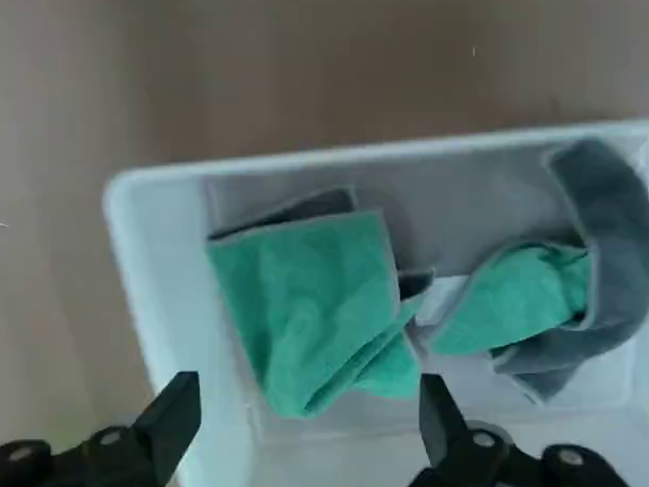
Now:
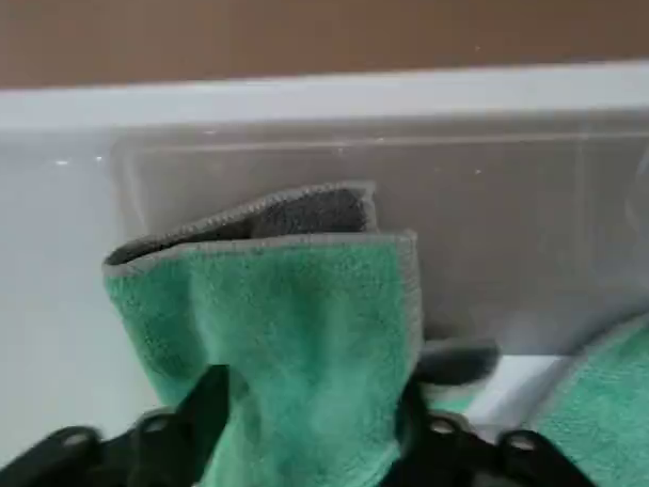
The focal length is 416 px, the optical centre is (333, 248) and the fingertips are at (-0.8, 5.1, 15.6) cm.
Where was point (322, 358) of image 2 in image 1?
[339, 285]
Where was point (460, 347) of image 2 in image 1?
[411, 271]
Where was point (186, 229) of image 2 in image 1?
[247, 220]
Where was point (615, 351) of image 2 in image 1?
[491, 267]
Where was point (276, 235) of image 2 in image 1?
[304, 218]
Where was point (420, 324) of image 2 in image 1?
[392, 260]
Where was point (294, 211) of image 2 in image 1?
[312, 204]
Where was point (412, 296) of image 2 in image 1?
[385, 244]
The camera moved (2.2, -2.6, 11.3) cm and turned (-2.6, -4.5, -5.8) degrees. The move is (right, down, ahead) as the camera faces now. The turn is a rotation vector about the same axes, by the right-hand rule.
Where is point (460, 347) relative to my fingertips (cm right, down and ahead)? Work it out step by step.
Match in image 1: (411, 271)
Lens distortion: small
With the camera's turn undone = (411, 271) rotated by (2.6, 4.5, 5.8) degrees = (443, 262)
Disparity in y = 262 - 347 = -85 px
Pixels from centre = 262 - 248 = 14 px
Depth = (focal length * move down - pixels from centre * move ahead) / disparity = (416 * (-2.6) - 14 * 11.3) / (-85) = (-1081.6 - 158.2) / (-85) = -1239.8 / (-85) = 14.6 cm
Right of the camera = (x - centre x) * depth / focal length = (460 - 333) * 14.6 / 416 = 4.5 cm
Down from the camera = (y - centre y) * depth / focal length = (347 - 248) * 14.6 / 416 = 3.5 cm
From the fingertips = (right, down, depth) - fingertips = (4.5, 3.5, 14.6) - (-0.8, 5.1, 15.6) = (5.3, -1.6, -1.0) cm
Is that point where the fingertips would close? no
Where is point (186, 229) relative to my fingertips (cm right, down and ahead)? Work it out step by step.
Match in image 1: (247, 220)
Lens distortion: small
With the camera's turn undone = (247, 220) rotated by (2.6, 4.5, 5.8) degrees = (284, 195)
Disparity in x = 284 - 186 = 98 px
Pixels from centre = 284 - 333 = -49 px
Depth = (focal length * move right - pixels from centre * move ahead) / disparity = (416 * 2.2 - (-49) * 11.3) / 98 = (915.2 - (-553.7)) / 98 = 1468.9 / 98 = 15.0 cm
Right of the camera = (x - centre x) * depth / focal length = (186 - 333) * 15.0 / 416 = -5.3 cm
Down from the camera = (y - centre y) * depth / focal length = (229 - 248) * 15.0 / 416 = -0.7 cm
From the fingertips = (right, down, depth) - fingertips = (-5.3, -0.7, 15.0) - (-0.8, 5.1, 15.6) = (-4.5, -5.8, -0.6) cm
Is that point where the fingertips would close? no
